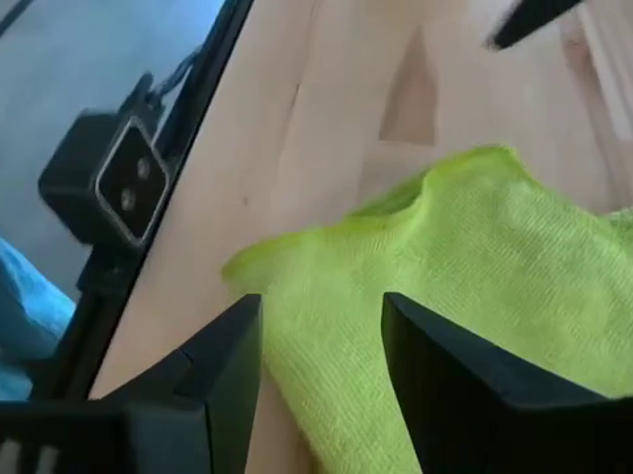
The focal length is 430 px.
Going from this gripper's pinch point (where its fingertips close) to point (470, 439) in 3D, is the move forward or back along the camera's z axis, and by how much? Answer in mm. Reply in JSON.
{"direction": "back", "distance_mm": 42}

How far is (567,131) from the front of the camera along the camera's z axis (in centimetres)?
23.8

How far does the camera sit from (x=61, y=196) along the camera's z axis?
152mm

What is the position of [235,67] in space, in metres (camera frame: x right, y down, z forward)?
(-0.052, -0.108, 0.269)

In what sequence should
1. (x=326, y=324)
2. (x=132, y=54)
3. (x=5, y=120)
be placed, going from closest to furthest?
(x=326, y=324), (x=5, y=120), (x=132, y=54)

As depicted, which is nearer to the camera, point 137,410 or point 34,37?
point 137,410

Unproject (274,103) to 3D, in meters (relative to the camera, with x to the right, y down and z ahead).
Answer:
(-0.025, -0.079, 0.251)

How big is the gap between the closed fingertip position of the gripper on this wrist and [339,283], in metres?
0.06

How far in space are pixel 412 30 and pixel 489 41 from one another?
49mm

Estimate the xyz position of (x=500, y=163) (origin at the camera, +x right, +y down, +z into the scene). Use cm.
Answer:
(8.3, -3.3, 19.9)

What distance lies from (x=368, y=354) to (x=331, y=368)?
0.01 metres

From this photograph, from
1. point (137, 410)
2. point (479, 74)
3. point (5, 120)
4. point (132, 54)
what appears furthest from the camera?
point (132, 54)

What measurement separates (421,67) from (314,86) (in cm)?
6.7

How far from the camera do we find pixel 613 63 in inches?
10.56

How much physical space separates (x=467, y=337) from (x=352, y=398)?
7.3 cm

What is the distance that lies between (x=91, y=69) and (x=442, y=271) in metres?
1.75

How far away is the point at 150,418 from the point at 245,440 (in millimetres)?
52

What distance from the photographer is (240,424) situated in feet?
0.26

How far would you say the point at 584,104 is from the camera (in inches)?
9.82

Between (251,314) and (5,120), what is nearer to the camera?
(251,314)

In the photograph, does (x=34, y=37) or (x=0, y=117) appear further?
(x=34, y=37)

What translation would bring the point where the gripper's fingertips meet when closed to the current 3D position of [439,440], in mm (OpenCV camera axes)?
(20, 17, -33)

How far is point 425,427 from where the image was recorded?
8.3cm

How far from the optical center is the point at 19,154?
51.30 inches

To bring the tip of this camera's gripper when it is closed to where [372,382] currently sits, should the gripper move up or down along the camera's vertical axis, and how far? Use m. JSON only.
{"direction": "down", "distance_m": 0.031}

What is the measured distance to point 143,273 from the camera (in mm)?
190

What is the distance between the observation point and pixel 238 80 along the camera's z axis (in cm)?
26.2
